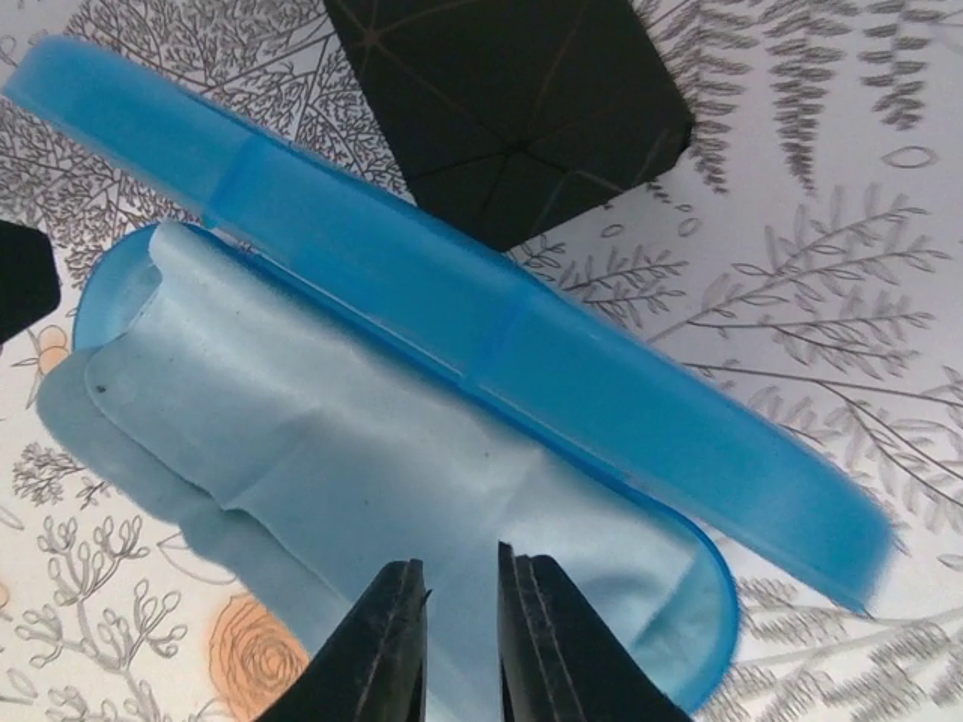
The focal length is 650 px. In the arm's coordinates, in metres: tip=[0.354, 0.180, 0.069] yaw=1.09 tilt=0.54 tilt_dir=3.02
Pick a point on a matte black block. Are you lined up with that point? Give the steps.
Matte black block: pixel (527, 104)
Going straight down, the gripper lands at: (525, 530)
Error right in the picture ≈ 0.007 m
Error up in the picture ≈ 0.082 m
Picture right, in the arm's axes = (cos(yaw), sin(yaw)) = (cos(1.09), sin(1.09)) = (0.462, 0.887)
Picture up, in the arm's axes = (-sin(yaw), cos(yaw)) = (-0.887, 0.462)
Move = error right × picture right + error up × picture up = 0.007 × (0.462, 0.887) + 0.082 × (-0.887, 0.462) = (-0.070, 0.044) m
Target = tip + move = (0.354, 0.180) + (-0.070, 0.044) = (0.284, 0.224) m
Length of the move = √((-0.070)² + 0.044²) = 0.083 m
Lined up (within 0.02 m)? 0.083 ≥ 0.02, so no
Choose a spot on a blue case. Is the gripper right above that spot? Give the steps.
Blue case: pixel (363, 254)
Going straight down, the gripper lands at: (525, 530)
Error right in the picture ≈ -0.008 m
Error up in the picture ≈ 0.046 m
Picture right, in the arm's axes = (cos(yaw), sin(yaw)) = (cos(1.09), sin(1.09)) = (0.462, 0.887)
Picture up, in the arm's axes = (-sin(yaw), cos(yaw)) = (-0.887, 0.462)
Move = error right × picture right + error up × picture up = -0.008 × (0.462, 0.887) + 0.046 × (-0.887, 0.462) = (-0.044, 0.014) m
Target = tip + move = (0.354, 0.180) + (-0.044, 0.014) = (0.310, 0.194) m
Length of the move = √((-0.044)² + 0.014²) = 0.046 m
Lined up (within 0.02 m)? 0.046 ≥ 0.02, so no
